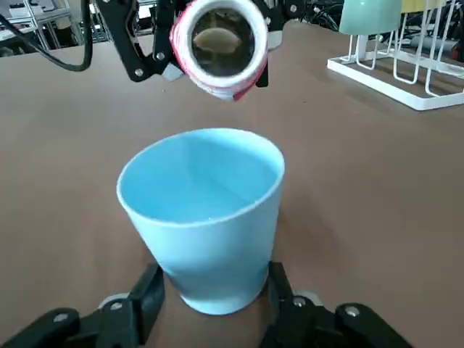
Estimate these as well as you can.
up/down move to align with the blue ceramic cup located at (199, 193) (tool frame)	4.1 cm up
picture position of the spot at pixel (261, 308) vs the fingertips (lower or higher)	Lower
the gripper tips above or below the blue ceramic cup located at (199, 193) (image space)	Below
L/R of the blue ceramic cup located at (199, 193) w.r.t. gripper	Left
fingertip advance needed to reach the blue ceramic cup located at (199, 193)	2.0 cm
